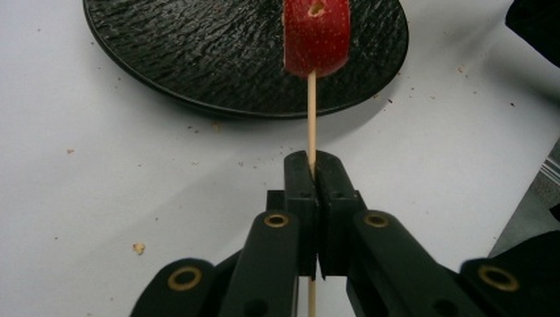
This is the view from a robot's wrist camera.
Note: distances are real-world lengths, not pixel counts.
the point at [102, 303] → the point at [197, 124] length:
9.2 cm.
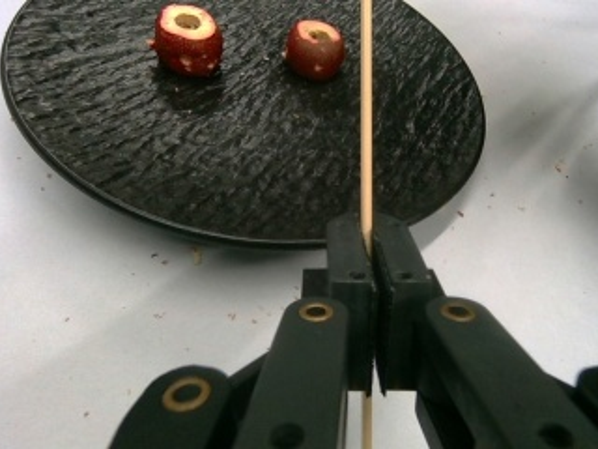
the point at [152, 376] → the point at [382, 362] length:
7.6 cm.
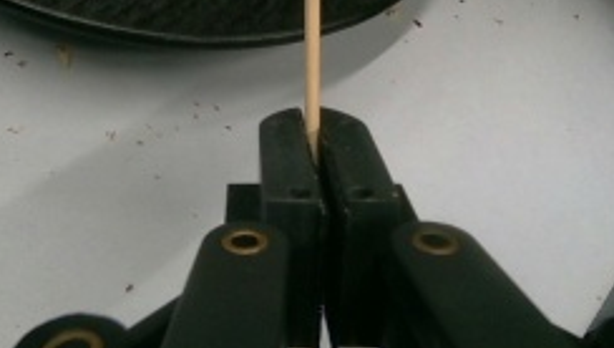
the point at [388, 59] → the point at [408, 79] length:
0.9 cm.
